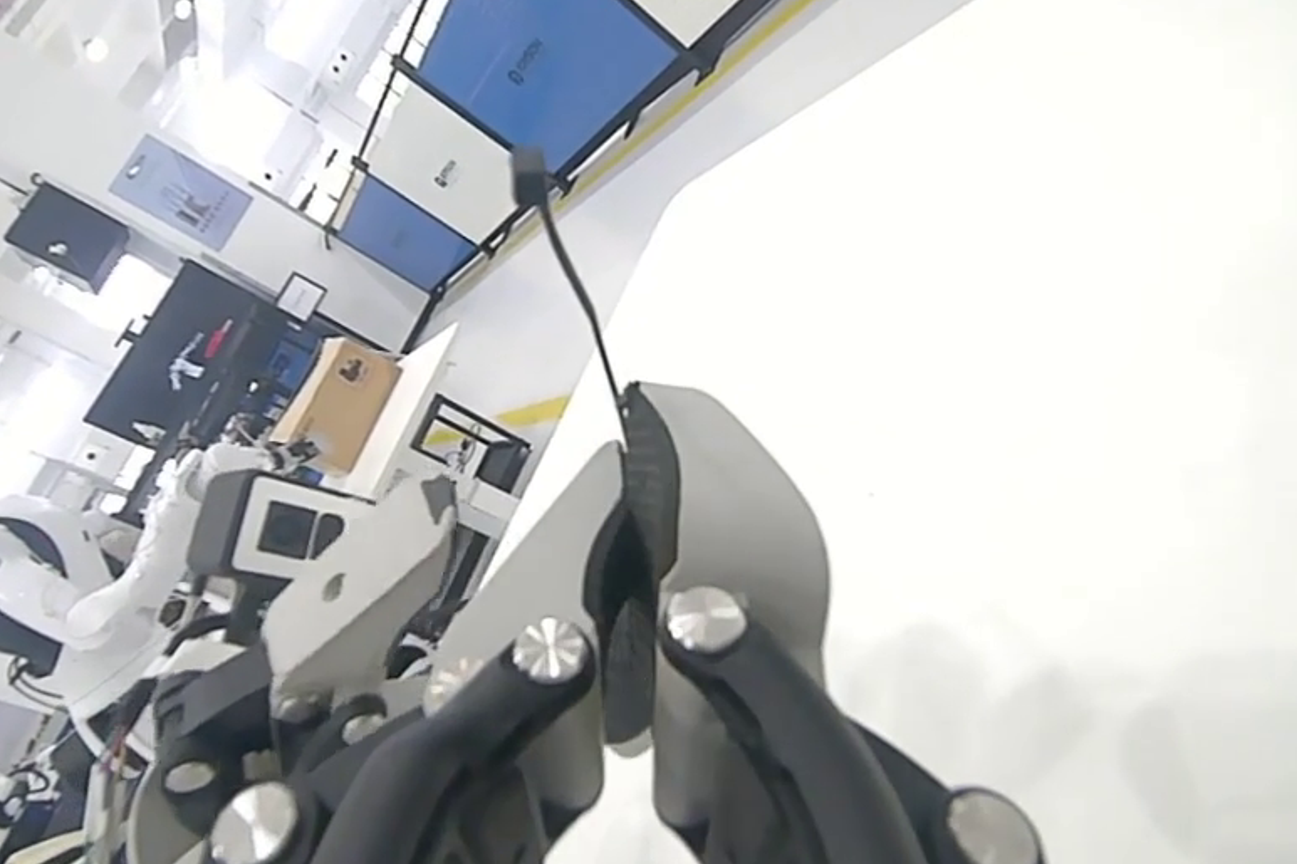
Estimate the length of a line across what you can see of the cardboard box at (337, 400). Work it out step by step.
Real size ~ 28.0 cm
Opposite edges: (315, 445), (365, 348)
Size in pixels = sqrt((365 - 315)**2 + (445 - 348)**2) = 109 px
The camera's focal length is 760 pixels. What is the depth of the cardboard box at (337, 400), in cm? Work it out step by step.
Distance = focal length * real size / size in pixels = 760 * 28.0 / 109 = 195.2 cm
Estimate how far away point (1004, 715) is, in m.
0.220
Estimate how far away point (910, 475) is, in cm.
29.4
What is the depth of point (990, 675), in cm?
22.9
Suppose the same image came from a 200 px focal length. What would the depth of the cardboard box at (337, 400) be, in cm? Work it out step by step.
Distance = focal length * real size / size in pixels = 200 * 28.0 / 109 = 51.4 cm
